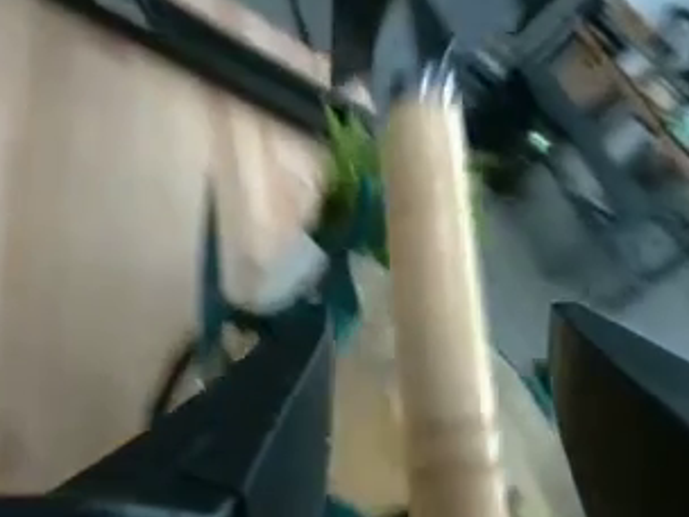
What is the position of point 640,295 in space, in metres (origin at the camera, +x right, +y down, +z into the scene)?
(1.507, 0.188, 3.678)

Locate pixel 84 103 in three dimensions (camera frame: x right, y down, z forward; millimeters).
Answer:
(-172, -104, 493)

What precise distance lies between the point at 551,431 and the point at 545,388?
0.071 ft

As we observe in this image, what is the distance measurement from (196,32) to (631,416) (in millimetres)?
605

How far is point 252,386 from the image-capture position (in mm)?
79

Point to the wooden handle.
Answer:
(431, 336)

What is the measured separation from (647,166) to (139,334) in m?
3.39

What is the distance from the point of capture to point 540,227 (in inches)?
146.87

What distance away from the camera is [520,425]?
0.35 metres

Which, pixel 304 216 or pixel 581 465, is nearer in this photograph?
pixel 581 465

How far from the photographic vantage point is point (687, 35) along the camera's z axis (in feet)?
13.11

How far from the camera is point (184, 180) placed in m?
0.52

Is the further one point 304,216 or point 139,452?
point 304,216

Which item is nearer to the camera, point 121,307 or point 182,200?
point 121,307

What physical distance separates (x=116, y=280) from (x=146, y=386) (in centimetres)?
6.7

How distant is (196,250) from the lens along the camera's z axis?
0.48 meters

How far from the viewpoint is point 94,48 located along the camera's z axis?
53.8 cm

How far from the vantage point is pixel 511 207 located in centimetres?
366.1
